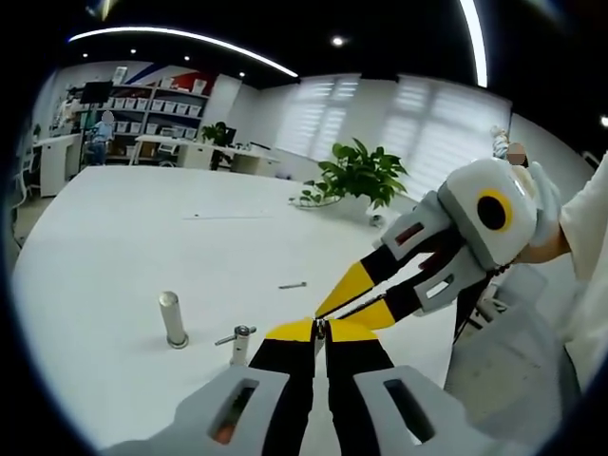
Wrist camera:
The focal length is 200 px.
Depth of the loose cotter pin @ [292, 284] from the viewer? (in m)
0.33

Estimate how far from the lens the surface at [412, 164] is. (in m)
2.27

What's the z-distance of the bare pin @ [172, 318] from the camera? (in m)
0.13

